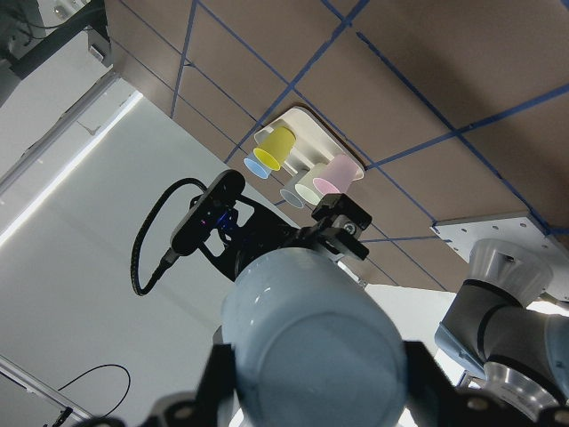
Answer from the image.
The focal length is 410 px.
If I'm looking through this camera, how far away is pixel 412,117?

Estimated at 26.7 in.

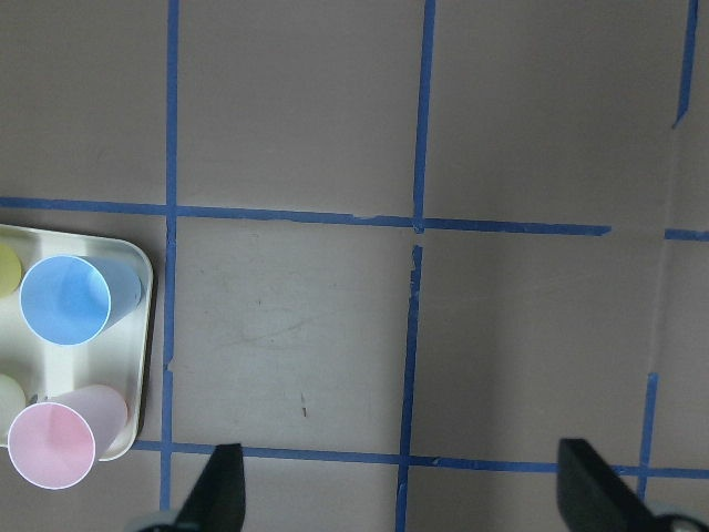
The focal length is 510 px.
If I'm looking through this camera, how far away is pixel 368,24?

Estimated at 18.9 in.

